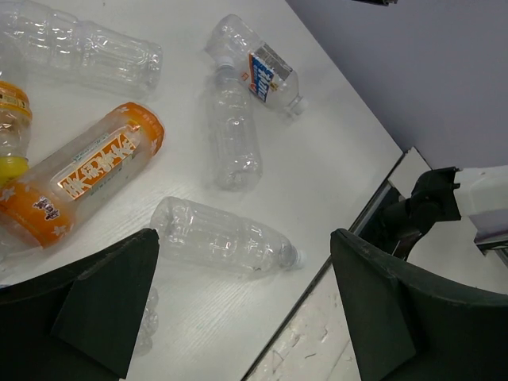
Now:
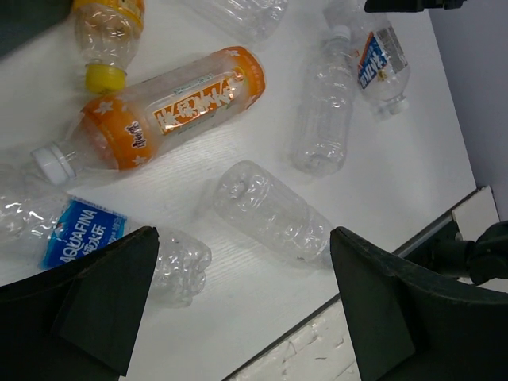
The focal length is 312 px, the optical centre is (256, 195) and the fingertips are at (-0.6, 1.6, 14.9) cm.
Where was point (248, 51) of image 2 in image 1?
[137, 104]
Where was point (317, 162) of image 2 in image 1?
[239, 178]
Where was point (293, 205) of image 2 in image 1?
[223, 221]
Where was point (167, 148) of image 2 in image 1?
[87, 211]
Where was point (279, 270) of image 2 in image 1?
[240, 286]
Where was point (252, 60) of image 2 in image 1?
[142, 110]
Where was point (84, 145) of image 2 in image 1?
[2, 235]
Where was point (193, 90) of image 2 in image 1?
[92, 152]
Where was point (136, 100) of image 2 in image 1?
[37, 178]
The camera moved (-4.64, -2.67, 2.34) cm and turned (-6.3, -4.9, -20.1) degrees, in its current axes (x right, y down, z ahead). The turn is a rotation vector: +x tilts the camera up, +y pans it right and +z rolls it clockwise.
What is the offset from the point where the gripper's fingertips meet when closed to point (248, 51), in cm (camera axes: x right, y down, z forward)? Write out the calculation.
Same point in image 1: (137, 104)
Lens distortion: small
With the camera's turn undone = (137, 104) rotated by (6.3, 4.9, 20.1) degrees = (206, 37)
Shift in x = 206 - 248 = -42 px
Pixels from centre = 206 - 256 = -50 px
Depth = (focal length * move right - pixels from centre * move ahead) / shift = (312 * (-4.64) - (-50) * 2.34) / (-42) = (-1447.68 - (-117)) / (-42) = -1330.68 / (-42) = 31.7 cm
Right of the camera = (x - centre x) * depth / focal length = (248 - 256) * 31.7 / 312 = -0.8 cm
Down from the camera = (y - centre y) * depth / focal length = (51 - 195) * 31.7 / 312 = -14.6 cm
Offset = (right, down, depth) - fingertips = (-0.8, -14.6, 31.7) - (-0.6, 1.6, 14.9) = (-0.2, -16.2, 16.8) cm
Would closing now pinch that exact spot? no
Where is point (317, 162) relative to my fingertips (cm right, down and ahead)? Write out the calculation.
Same point in image 1: (239, 178)
Lens distortion: small
With the camera's turn undone = (239, 178) rotated by (6.3, 4.9, 20.1) degrees = (278, 144)
Shift in x = 278 - 317 = -39 px
Pixels from centre = 278 - 256 = 22 px
Depth = (focal length * move right - pixels from centre * move ahead) / shift = (312 * (-4.64) - 22 * 2.34) / (-39) = (-1447.68 - 51.48) / (-39) = -1499.16 / (-39) = 38.4 cm
Right of the camera = (x - centre x) * depth / focal length = (317 - 256) * 38.4 / 312 = 7.5 cm
Down from the camera = (y - centre y) * depth / focal length = (162 - 195) * 38.4 / 312 = -4.1 cm
Offset = (right, down, depth) - fingertips = (7.5, -4.1, 38.4) - (-0.6, 1.6, 14.9) = (8.1, -5.7, 23.5) cm
Would closing now pinch that exact spot? no
